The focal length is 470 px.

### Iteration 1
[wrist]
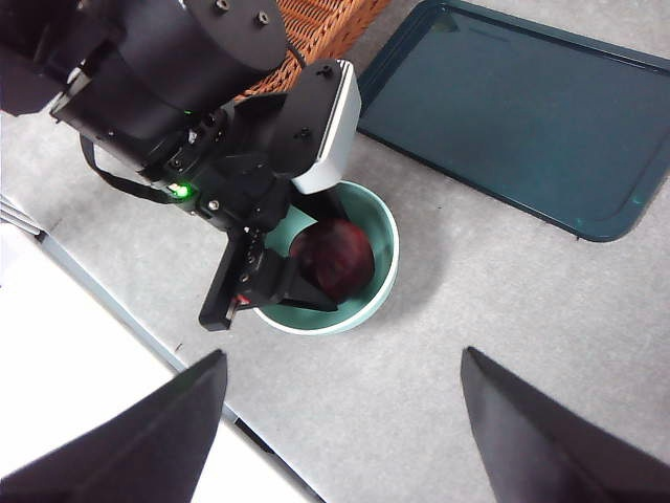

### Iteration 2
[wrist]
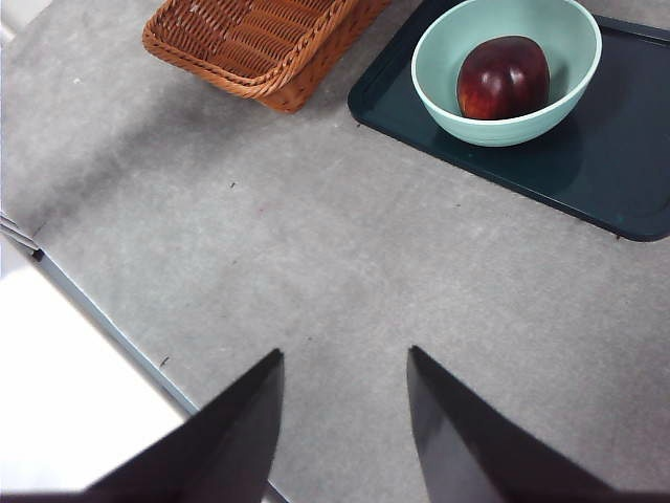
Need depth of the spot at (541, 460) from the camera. 7.2 centimetres.
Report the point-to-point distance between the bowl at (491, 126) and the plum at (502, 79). 3.9 centimetres.
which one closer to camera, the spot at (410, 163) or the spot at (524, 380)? The spot at (524, 380).
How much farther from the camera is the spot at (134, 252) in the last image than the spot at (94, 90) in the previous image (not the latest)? 22.4 centimetres.
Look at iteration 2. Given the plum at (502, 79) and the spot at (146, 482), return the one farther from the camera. The plum at (502, 79).
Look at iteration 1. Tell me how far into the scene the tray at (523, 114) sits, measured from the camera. 39.3 centimetres.
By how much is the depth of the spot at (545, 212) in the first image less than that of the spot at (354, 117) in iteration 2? 5.4 centimetres.
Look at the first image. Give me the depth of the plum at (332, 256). 31.3 centimetres.
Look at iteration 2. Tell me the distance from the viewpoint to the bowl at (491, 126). 29.7 centimetres.
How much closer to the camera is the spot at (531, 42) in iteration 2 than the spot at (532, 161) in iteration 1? 5.5 centimetres.
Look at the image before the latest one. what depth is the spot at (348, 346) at 36.3 centimetres.
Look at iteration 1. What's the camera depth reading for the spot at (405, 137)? 41.8 centimetres.
